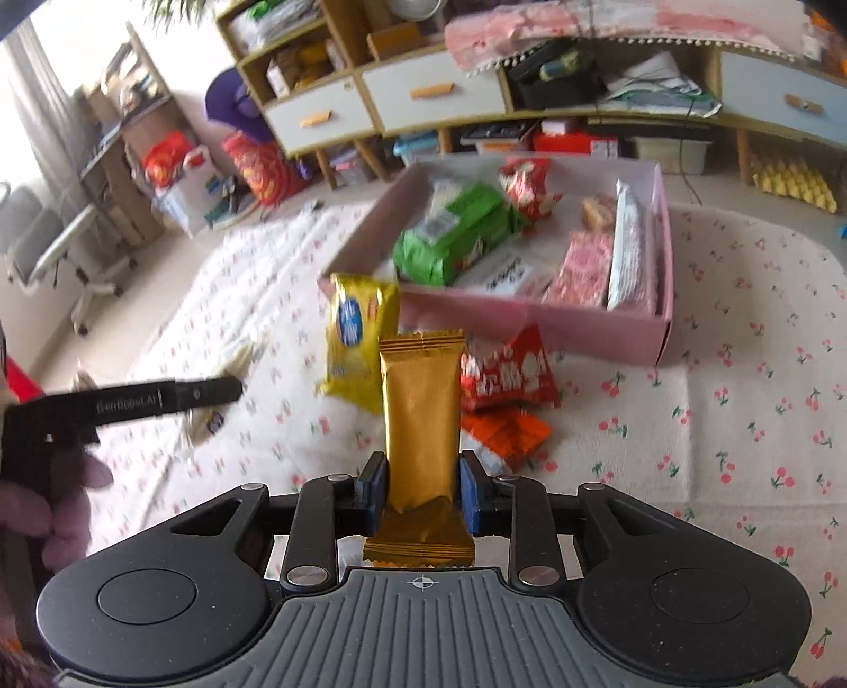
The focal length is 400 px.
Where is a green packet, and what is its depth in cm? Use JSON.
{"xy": [456, 238], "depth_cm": 28.0}
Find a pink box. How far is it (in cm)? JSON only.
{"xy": [530, 318], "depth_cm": 23.4}
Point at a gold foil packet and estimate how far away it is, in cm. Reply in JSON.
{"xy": [420, 418], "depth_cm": 13.6}
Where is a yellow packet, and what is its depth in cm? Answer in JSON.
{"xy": [354, 334], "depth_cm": 26.0}
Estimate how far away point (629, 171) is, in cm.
29.3
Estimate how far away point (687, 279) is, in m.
0.250
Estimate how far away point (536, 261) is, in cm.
28.9
